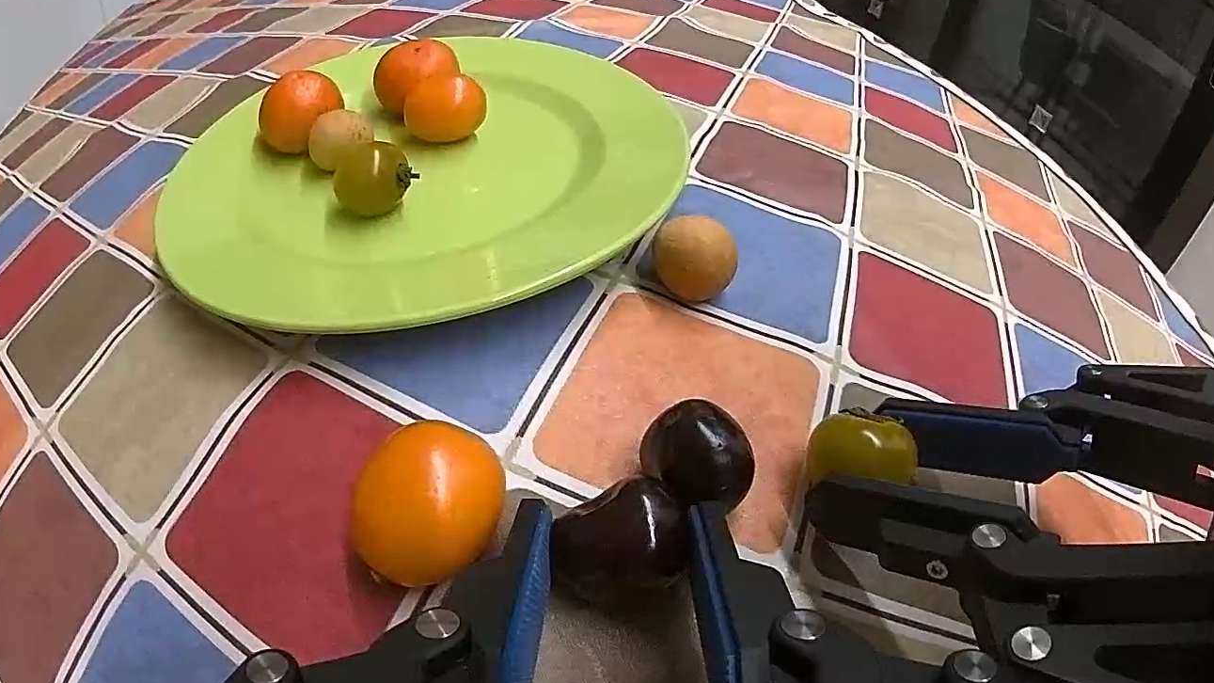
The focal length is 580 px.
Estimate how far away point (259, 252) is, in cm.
16.0
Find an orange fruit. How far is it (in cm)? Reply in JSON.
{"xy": [429, 493], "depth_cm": 10.5}
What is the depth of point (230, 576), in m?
0.11
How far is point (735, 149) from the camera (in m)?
0.25
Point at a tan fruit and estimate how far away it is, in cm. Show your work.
Location: (696, 255)
Endpoints: (687, 216), (704, 300)
Size in pixels = sqrt((704 - 687)^2 + (300 - 216)^2) = 86 px
True size: about 2.6 cm
Depth = focal length * true size / size in pixels = 580 * 2.6 / 86 = 17.5 cm
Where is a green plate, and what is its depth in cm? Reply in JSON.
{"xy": [575, 162], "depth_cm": 21.6}
